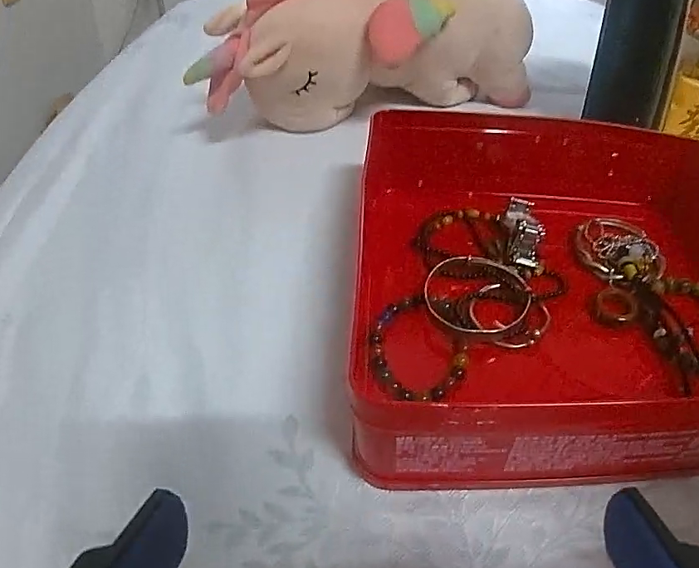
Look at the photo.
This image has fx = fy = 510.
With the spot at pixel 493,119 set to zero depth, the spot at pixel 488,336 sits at -6.3 centimeters.
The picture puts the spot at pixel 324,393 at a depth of 24.7 centimeters.
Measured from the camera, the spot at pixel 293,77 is 38.5 centimeters away.
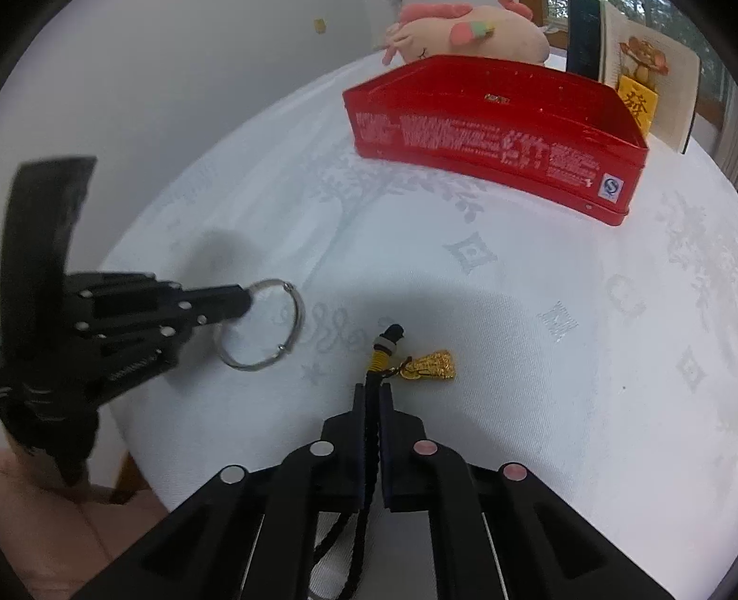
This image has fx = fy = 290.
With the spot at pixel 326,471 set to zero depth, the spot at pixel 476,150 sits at 11.4 centimeters.
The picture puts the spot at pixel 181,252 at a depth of 24.9 centimeters.
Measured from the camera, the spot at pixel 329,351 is 14.7 centimeters away.
